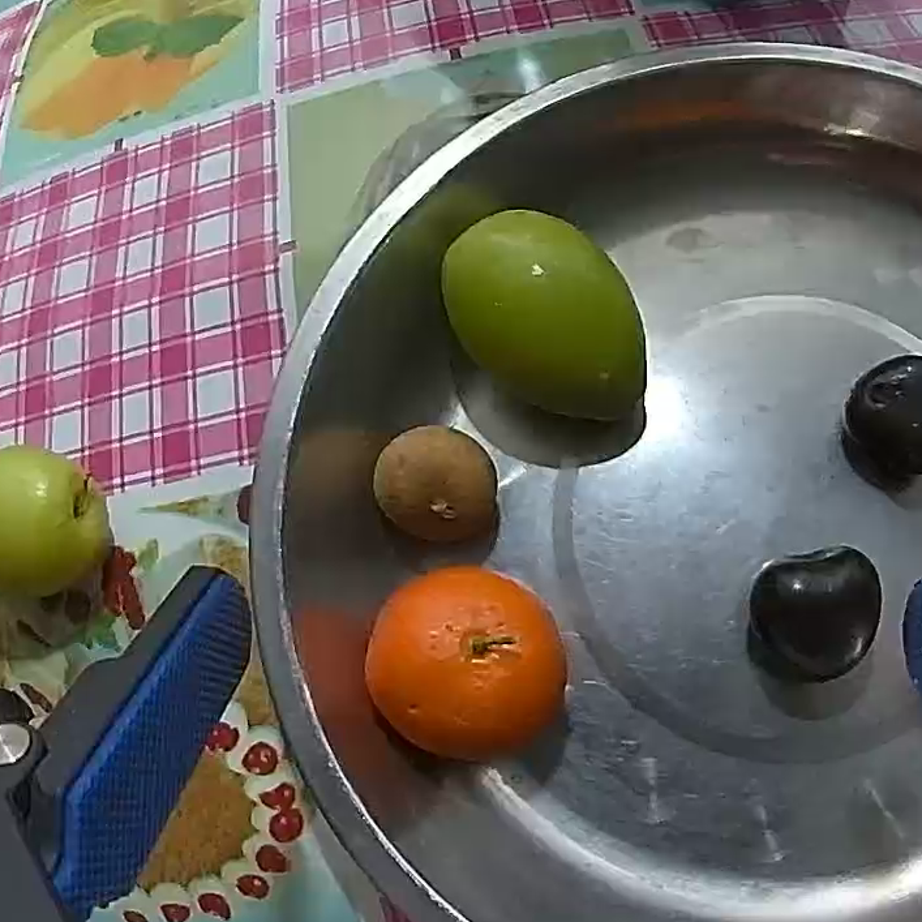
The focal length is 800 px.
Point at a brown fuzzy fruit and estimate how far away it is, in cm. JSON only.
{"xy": [433, 479], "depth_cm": 16.6}
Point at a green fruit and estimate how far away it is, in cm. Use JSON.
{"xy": [535, 303], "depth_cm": 17.1}
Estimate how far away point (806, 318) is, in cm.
20.2
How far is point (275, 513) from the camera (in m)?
0.15
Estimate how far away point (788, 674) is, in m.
0.17
